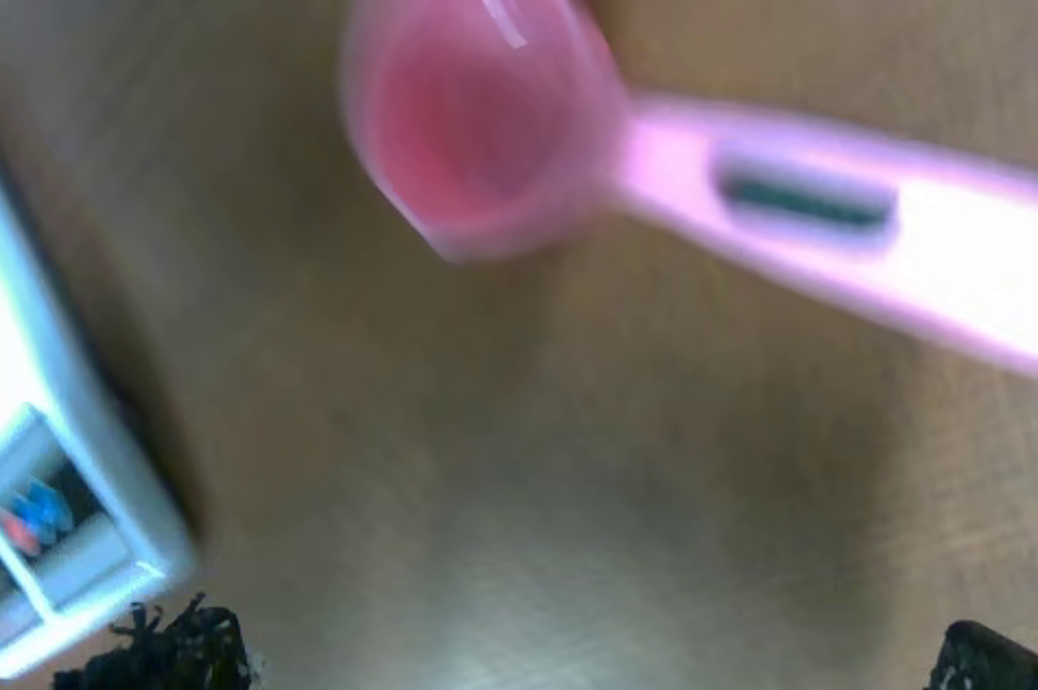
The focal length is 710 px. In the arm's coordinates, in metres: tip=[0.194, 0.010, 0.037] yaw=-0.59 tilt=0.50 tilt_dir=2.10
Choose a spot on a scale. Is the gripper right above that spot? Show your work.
Scale: at (46, 538)
Spot straight below the gripper: (711, 521)
Error right in the picture ≈ -0.211 m
Error up in the picture ≈ -0.040 m
Picture right, in the arm's axes = (cos(yaw), sin(yaw)) = (cos(-0.59), sin(-0.59)) = (0.831, -0.556)
Picture up, in the arm's axes = (-sin(yaw), cos(yaw)) = (0.556, 0.831)
Move = error right · picture right + error up · picture up = -0.211 · (0.831, -0.556) + (-0.040) · (0.556, 0.831) = (-0.198, 0.084) m
Target = tip + move = (0.194, 0.010) + (-0.198, 0.084) = (-0.004, 0.094) m
Distance to move = √((-0.198)² + 0.084²) = 0.215 m
Lined up (within 0.02 m)? 0.215 ≥ 0.02, so no
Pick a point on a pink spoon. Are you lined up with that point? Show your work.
Pink spoon: at (980, 254)
Spot straight below the gripper: (711, 521)
Error right in the picture ≈ 0.041 m
Error up in the picture ≈ 0.052 m
Picture right, in the arm's axes = (cos(yaw), sin(yaw)) = (cos(-0.59), sin(-0.59)) = (0.831, -0.556)
Picture up, in the arm's axes = (-sin(yaw), cos(yaw)) = (0.556, 0.831)
Move = error right · picture right + error up · picture up = 0.041 · (0.831, -0.556) + 0.052 · (0.556, 0.831) = (0.063, 0.020) m
Target = tip + move = (0.194, 0.010) + (0.063, 0.020) = (0.257, 0.030) m
Distance to move = √(0.063² + 0.020²) = 0.066 m
Lined up (within 0.02 m)? 0.066 ≥ 0.02, so no
